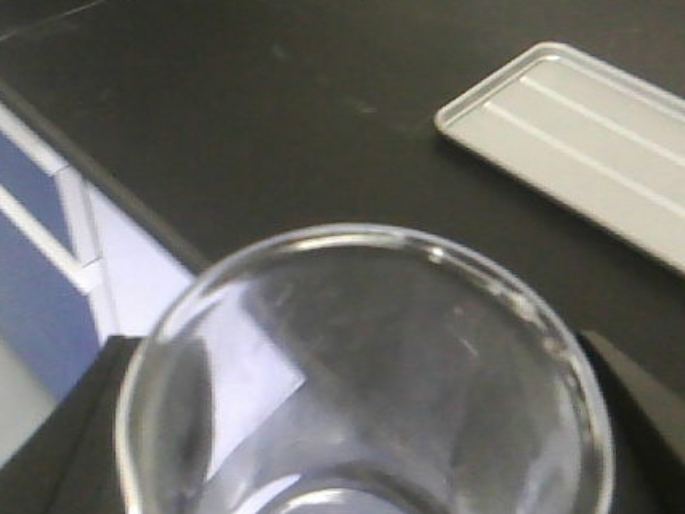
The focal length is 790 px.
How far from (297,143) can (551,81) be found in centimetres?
19.6

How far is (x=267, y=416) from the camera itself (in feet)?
0.402

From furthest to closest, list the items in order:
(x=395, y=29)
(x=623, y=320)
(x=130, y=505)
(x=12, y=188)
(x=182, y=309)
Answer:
(x=12, y=188), (x=395, y=29), (x=623, y=320), (x=182, y=309), (x=130, y=505)

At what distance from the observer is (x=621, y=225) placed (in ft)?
1.541

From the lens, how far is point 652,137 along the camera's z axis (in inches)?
20.77

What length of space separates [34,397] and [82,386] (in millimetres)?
1201

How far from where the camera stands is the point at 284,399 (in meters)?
0.123

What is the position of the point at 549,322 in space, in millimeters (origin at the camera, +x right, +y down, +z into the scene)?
(29, 9, 111)

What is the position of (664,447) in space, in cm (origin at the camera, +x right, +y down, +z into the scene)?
(3.6, 2.1, 9.1)

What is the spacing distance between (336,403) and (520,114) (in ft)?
1.478

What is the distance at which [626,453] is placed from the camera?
9.9cm

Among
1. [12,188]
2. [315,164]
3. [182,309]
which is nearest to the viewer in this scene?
[182,309]

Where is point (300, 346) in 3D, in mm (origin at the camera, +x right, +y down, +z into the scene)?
(-6, 13, 122)

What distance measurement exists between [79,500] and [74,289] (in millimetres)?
713

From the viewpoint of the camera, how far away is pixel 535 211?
481 mm

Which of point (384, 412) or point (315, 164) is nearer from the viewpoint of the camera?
point (384, 412)

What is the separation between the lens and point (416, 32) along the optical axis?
617mm

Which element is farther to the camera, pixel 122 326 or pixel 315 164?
pixel 122 326

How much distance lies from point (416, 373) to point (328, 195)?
14.49 inches

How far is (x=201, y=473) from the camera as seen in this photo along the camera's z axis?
11.4 centimetres

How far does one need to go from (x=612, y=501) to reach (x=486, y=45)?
55.6cm

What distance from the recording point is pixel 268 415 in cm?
12.3

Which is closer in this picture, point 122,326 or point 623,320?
point 623,320
